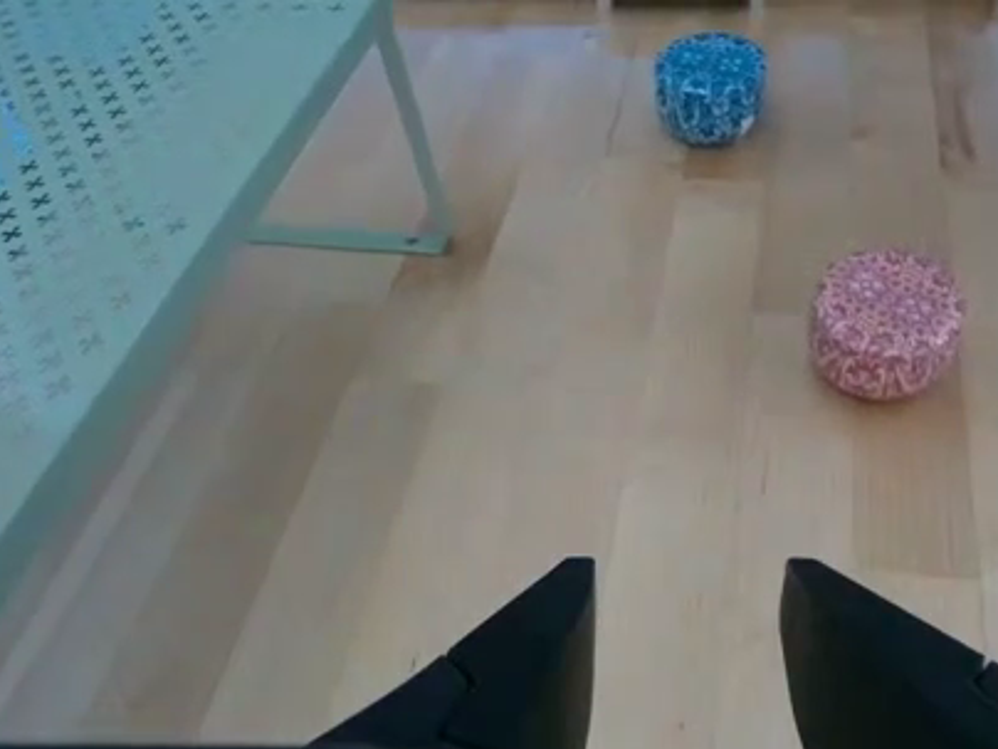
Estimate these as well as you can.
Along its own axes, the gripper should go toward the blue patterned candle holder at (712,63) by 45 mm right and 109 mm up.
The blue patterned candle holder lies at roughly 450 mm from the camera.
